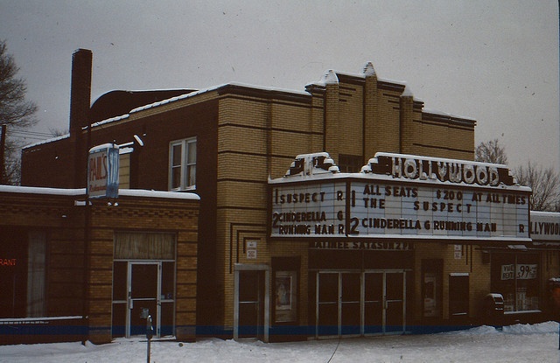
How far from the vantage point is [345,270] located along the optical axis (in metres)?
26.0

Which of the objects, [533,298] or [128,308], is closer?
[128,308]

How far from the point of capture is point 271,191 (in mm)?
24734

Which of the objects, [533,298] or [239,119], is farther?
[533,298]

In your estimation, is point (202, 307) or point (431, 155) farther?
point (431, 155)

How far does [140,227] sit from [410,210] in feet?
25.2

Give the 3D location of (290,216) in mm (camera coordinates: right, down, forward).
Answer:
(321, 1028, 23938)

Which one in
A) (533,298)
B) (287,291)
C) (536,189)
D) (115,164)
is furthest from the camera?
(536,189)

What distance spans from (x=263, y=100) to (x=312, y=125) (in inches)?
73.5

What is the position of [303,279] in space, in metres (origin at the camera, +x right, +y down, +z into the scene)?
(0.72, 3.02, 25.14)

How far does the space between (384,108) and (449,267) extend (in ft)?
20.4

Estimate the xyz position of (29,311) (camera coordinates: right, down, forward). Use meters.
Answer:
(-6.64, 3.46, 21.61)

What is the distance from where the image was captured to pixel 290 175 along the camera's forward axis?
80.0ft

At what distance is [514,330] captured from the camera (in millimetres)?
29062

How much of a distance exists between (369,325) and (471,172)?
5.96 m

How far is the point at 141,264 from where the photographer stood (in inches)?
895

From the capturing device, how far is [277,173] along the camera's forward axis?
2497 centimetres

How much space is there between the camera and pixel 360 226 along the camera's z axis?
73.1 feet

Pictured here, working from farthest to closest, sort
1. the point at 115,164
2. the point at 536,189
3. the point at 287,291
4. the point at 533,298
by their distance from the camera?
1. the point at 536,189
2. the point at 533,298
3. the point at 287,291
4. the point at 115,164

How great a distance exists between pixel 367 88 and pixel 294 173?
461 cm

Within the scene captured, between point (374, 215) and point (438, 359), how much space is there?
4244 mm

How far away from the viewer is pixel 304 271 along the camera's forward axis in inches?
993

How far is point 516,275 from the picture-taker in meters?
31.5
